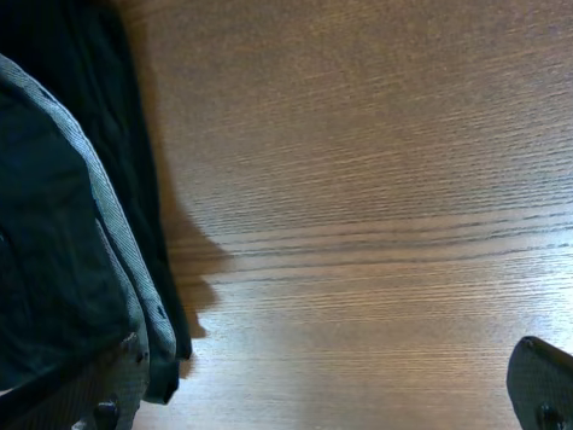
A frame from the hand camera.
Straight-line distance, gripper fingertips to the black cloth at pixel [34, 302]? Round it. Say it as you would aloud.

Thirty-two centimetres.

